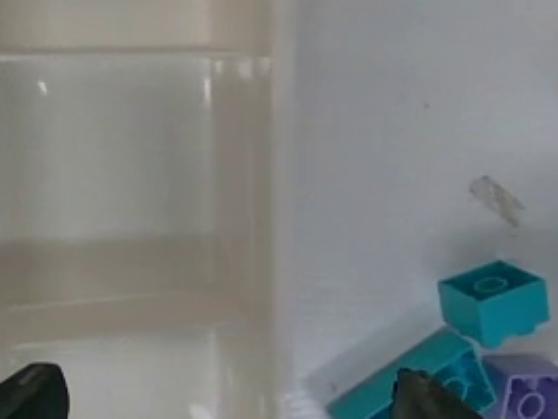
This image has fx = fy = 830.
In camera coordinates, the spot at (x=142, y=352) has a depth of 31.0 cm.
The estimated distance from the spot at (x=512, y=117) to the spot at (x=542, y=269) is 7.1 cm.
The depth of the spot at (x=58, y=409) is 14.0 cm.
The spot at (x=195, y=39) is at a depth of 29.4 cm.
In terms of distance to the camera, between the spot at (x=132, y=134) and the spot at (x=542, y=269) the larger belongs to the spot at (x=542, y=269).
From where the picture was taken, the spot at (x=512, y=117) is about 34.9 cm away.
